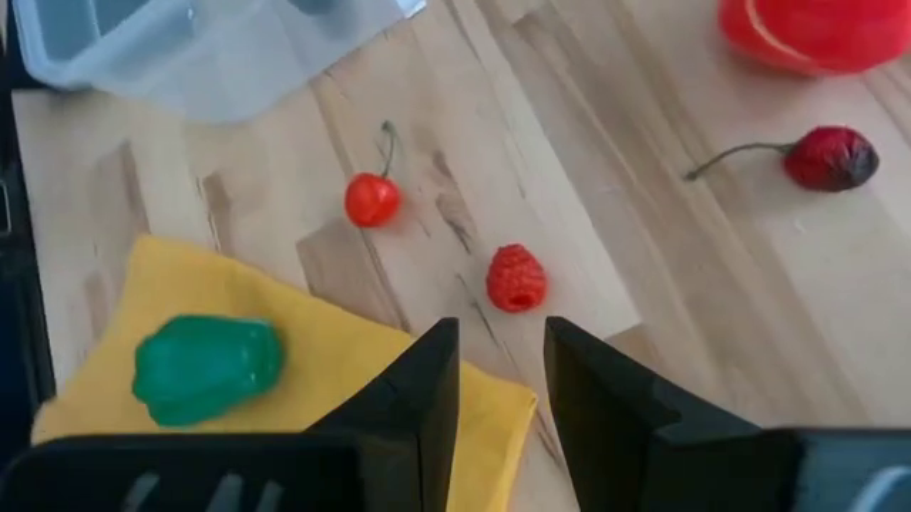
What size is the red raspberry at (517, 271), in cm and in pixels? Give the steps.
Actual span ≈ 2.6 cm
Edge pixels: (517, 245), (517, 312)
Span in the image = 312 − 245 = 67 px
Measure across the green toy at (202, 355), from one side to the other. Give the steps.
Actual span ≈ 4.4 cm
Edge pixels: (189, 316), (221, 413)
Span in the image = √((221 − 189)² + (413 − 316)²) = 102 px
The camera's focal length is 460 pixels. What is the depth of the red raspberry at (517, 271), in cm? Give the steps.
Distance = focal length × actual span / span in the image = 460 × 2.6 / 67 = 17.9 cm
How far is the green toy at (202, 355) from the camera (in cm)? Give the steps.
Distance = focal length × actual span / span in the image = 460 × 4.4 / 102 = 19.8 cm
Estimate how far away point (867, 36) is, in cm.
13.7
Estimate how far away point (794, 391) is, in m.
0.16
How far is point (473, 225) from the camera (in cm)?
20.4
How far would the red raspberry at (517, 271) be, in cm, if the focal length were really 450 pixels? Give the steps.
Distance = focal length × actual span / span in the image = 450 × 2.6 / 67 = 17.5 cm
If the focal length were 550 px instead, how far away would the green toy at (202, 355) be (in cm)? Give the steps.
Distance = focal length × actual span / span in the image = 550 × 4.4 / 102 = 23.7 cm
